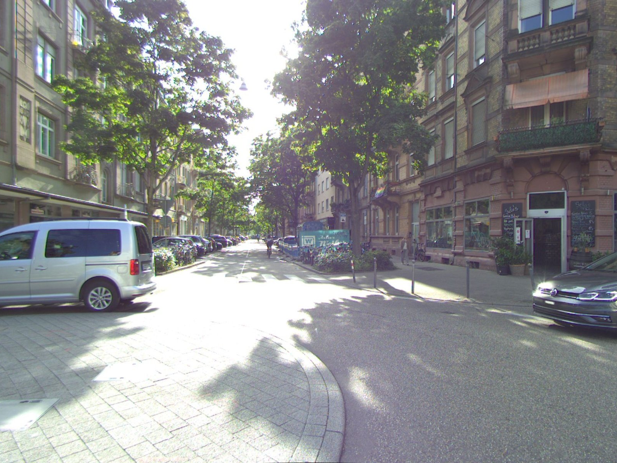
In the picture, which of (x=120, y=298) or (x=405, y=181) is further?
(x=405, y=181)

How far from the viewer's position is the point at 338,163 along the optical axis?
18.3 m

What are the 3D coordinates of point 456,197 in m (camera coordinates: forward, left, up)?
(18.58, -7.28, 1.60)

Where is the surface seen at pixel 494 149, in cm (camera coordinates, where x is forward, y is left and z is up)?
(1544, -761, 323)

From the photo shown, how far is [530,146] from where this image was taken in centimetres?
1406

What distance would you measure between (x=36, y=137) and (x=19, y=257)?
14.0 meters

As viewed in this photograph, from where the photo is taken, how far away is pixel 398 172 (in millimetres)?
26595

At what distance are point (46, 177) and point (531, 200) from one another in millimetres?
21878

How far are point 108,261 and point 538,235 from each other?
64.9ft

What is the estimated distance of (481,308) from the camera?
8117mm

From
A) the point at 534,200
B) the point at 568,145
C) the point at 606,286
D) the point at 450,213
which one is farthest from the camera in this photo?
the point at 450,213

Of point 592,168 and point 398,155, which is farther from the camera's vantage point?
point 398,155

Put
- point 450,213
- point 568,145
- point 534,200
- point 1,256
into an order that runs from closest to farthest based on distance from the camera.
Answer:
point 1,256
point 568,145
point 534,200
point 450,213

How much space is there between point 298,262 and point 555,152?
533 inches

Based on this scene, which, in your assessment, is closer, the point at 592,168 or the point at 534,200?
the point at 592,168

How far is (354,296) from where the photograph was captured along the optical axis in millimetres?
9495

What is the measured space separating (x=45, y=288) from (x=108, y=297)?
3.79 feet

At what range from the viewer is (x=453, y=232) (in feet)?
61.6

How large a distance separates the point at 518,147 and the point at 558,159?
1.53 metres

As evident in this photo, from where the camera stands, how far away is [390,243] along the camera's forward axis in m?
27.8

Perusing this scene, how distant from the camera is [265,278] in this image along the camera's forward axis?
527 inches

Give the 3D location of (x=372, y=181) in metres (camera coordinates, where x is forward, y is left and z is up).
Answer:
(32.53, -5.54, 4.12)

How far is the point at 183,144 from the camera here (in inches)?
686
